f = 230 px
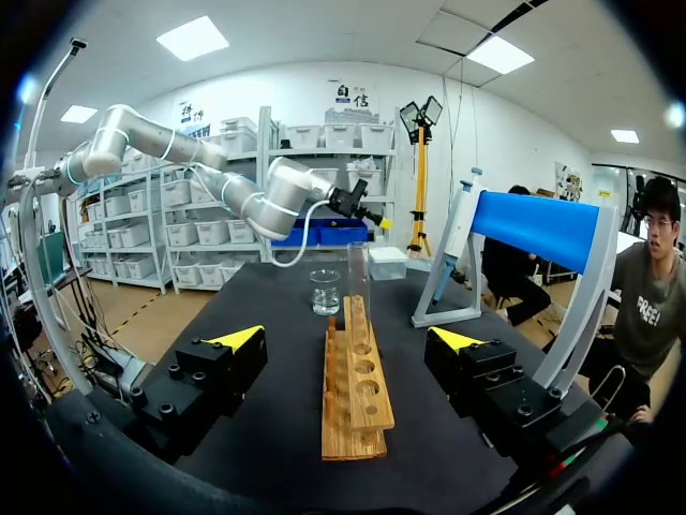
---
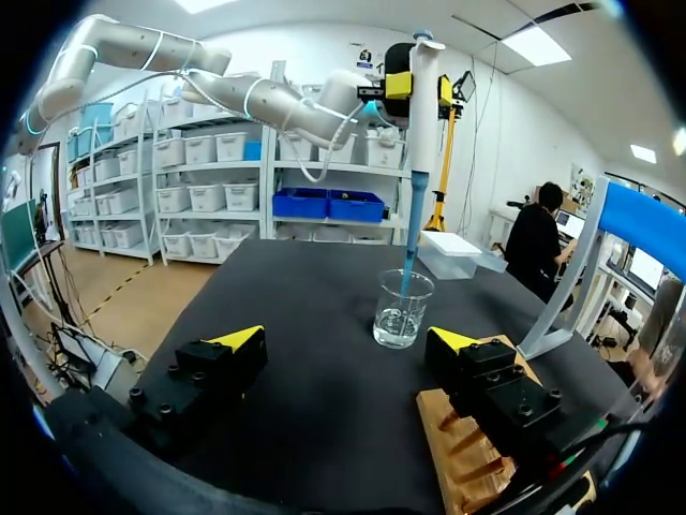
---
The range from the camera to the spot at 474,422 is 13.5 cm.
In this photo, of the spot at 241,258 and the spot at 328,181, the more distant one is the spot at 328,181.
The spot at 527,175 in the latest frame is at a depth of 221.5 cm.
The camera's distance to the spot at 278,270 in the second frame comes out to 42.0 cm.
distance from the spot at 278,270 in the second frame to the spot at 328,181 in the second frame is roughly 188.2 cm
